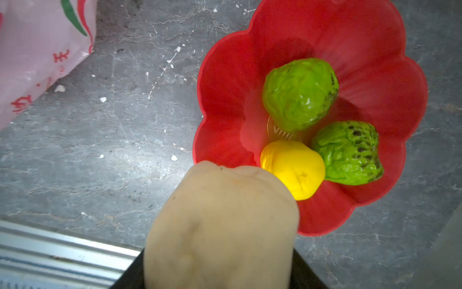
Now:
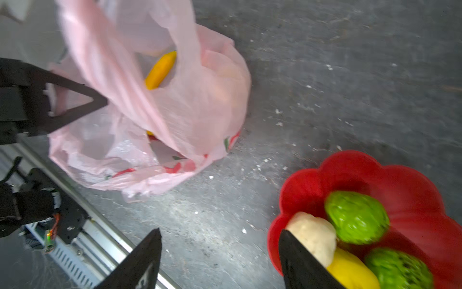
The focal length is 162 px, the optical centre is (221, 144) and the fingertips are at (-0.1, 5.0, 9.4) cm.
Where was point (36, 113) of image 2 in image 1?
out of view
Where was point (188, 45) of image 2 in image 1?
out of view
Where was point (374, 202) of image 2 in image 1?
[318, 63]
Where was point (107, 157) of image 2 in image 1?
out of view
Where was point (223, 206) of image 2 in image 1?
[137, 136]
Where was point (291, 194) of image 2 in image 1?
[213, 84]
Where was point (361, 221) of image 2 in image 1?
[304, 98]
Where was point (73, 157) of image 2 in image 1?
out of view
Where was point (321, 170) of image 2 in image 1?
[250, 31]
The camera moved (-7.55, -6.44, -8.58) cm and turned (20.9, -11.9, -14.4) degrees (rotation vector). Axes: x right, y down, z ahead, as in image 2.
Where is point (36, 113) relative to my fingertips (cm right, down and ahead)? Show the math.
In image 1: out of view, so can't triangulate
Estimated depth: about 16.7 cm
Right of the camera: about -19.1 cm
Down from the camera: about -3.0 cm
From the fingertips = (right, down, depth) - fingertips = (-19.1, -3.0, 16.7) - (-0.1, 5.0, 9.4) = (-19.0, -8.0, 7.3) cm
Between the fingers? no
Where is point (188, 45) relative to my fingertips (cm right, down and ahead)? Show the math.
In image 1: out of view, so can't triangulate
Estimated depth: about 15.8 cm
Right of the camera: about -3.2 cm
Down from the camera: about -9.0 cm
From the fingertips = (right, down, depth) - fingertips = (-3.2, -9.0, 15.8) - (-0.1, 5.0, 9.4) = (-3.1, -14.0, 6.4) cm
Between the fingers? no
